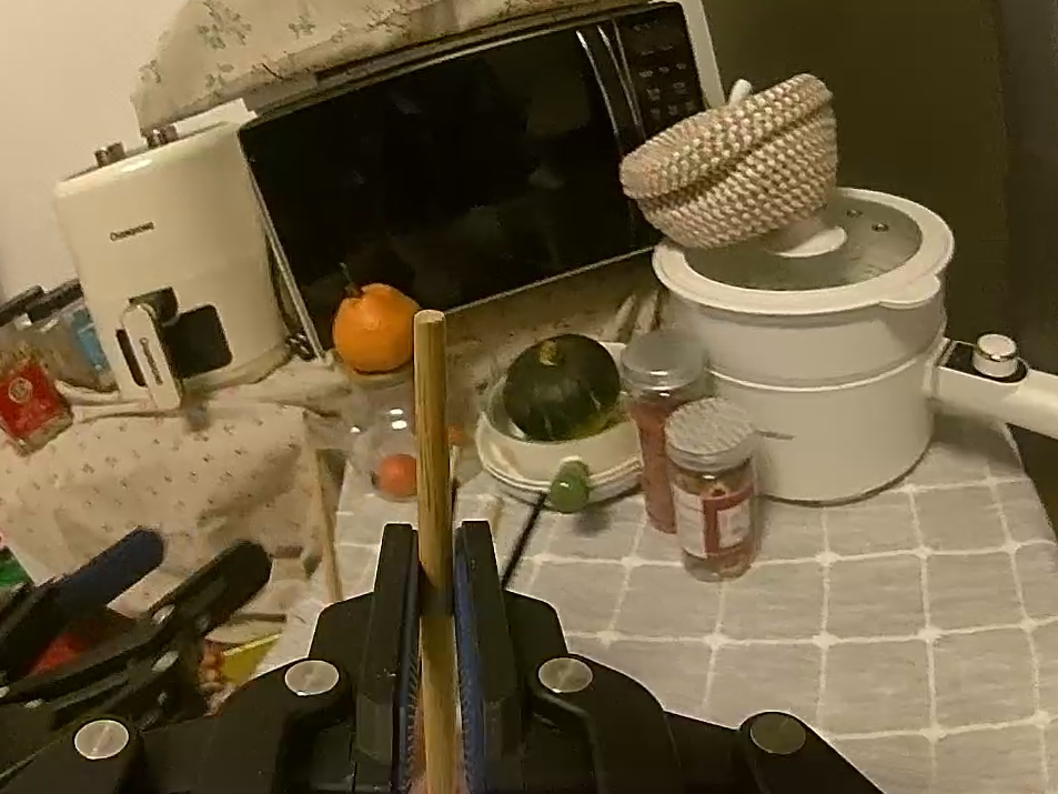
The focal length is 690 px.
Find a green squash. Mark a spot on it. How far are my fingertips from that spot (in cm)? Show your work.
Where the fingertips would meet: at (445, 557), depth ≈ 12.9 cm
Green squash: at (561, 387), depth ≈ 53.8 cm
Ahead = object depth - fingertip depth = 53.8 - 12.9 = 40.9 cm
Right of the fingertips ≈ 9.5 cm
Down from the fingertips ≈ -2.2 cm
Total distance = sqrt(ahead^2 + right^2 + down^2) = sqrt(40.9^2 + 9.5^2 + (-2.2)^2) = 42.0 cm
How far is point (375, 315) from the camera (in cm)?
55.6
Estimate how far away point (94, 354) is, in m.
0.794
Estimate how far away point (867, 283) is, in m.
0.363
